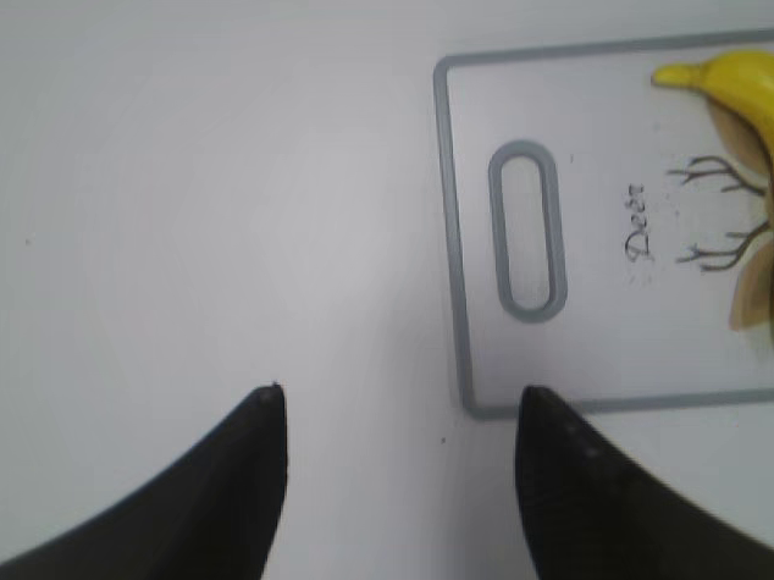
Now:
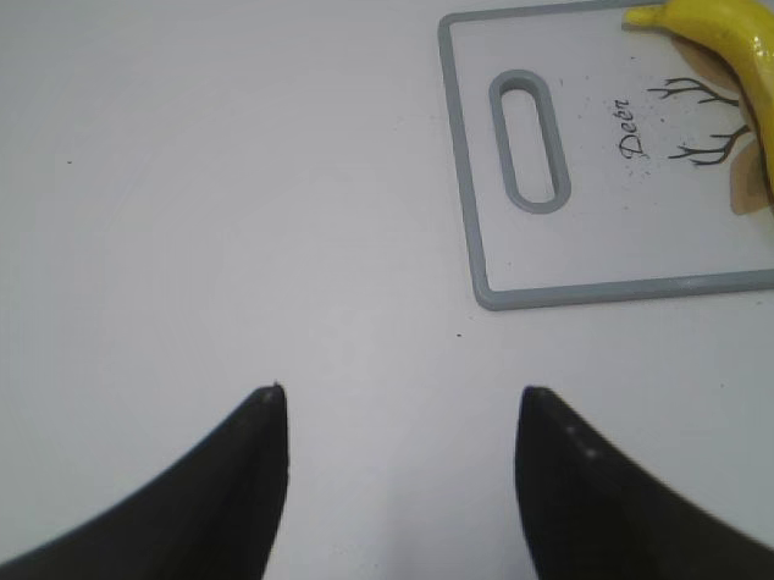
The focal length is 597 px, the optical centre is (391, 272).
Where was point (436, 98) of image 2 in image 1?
[431, 167]
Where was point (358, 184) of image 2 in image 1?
[346, 277]
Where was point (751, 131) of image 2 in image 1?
[771, 229]
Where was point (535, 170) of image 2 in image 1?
[532, 268]
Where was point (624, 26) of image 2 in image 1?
[654, 82]
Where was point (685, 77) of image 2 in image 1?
[712, 155]
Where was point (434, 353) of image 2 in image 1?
[420, 461]
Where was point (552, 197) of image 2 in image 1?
[546, 301]
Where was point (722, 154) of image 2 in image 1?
[733, 258]
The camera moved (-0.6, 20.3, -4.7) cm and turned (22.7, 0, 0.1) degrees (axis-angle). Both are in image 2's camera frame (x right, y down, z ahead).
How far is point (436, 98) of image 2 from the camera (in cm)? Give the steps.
Match in image 1: (431, 167)
Lens distortion: small
Corrected for the turn = (431, 167) rotated by (-22.7, 0, -0.1) degrees = (431, 407)
Parallax in y = 407 - 98 = 309 px
Pixels from centre = 407 - 272 = 135 px
Depth = (focal length * move down - pixels from centre * move ahead) / parallax = (597 * 20.3 - 135 * (-4.7)) / 309 = (12119.1 - (-634.5)) / 309 = 12753.6 / 309 = 41.3 cm
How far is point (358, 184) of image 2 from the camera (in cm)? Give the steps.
Match in image 1: (346, 277)
Lens distortion: small
Corrected for the turn = (346, 277) rotated by (-22.7, 0, -0.1) degrees = (342, 528)
Parallax in y = 528 - 184 = 344 px
Pixels from centre = 528 - 272 = 256 px
Depth = (focal length * move down - pixels from centre * move ahead) / parallax = (597 * 20.3 - 256 * (-4.7)) / 344 = (12119.1 - (-1203.2)) / 344 = 13322.3 / 344 = 38.7 cm
